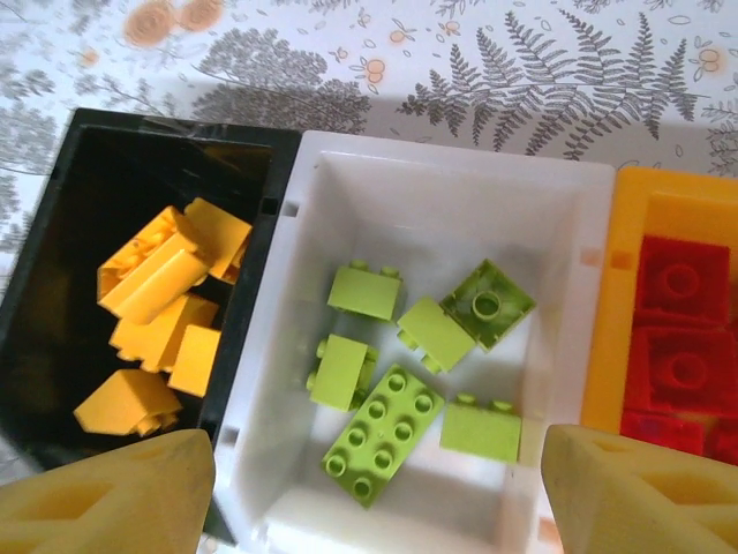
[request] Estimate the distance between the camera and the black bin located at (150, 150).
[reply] It's about 219 millimeters away.
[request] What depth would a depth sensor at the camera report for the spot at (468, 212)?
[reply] Around 203 millimeters.
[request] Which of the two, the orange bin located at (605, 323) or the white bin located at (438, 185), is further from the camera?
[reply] The white bin is the farther one.
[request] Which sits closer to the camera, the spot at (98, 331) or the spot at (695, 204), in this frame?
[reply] The spot at (695, 204), I think.
